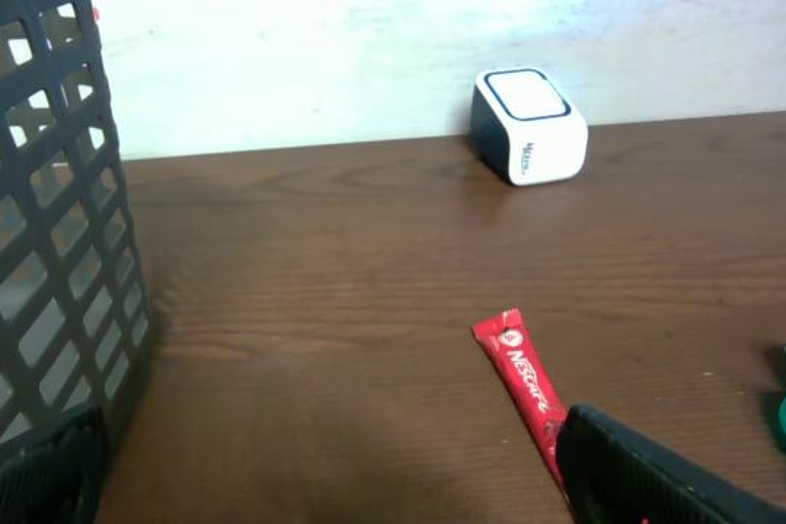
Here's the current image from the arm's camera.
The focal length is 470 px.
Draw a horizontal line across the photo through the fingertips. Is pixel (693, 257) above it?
yes

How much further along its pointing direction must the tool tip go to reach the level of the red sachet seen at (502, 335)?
roughly 18.7 centimetres

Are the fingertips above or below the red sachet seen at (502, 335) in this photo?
below

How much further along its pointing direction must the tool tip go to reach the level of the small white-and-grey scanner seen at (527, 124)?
roughly 39.9 centimetres

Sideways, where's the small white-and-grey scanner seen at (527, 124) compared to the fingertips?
right by 19.2 centimetres

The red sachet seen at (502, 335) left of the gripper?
no

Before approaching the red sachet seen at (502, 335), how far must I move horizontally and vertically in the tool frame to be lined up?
right by 11.5 centimetres and down by 10.8 centimetres

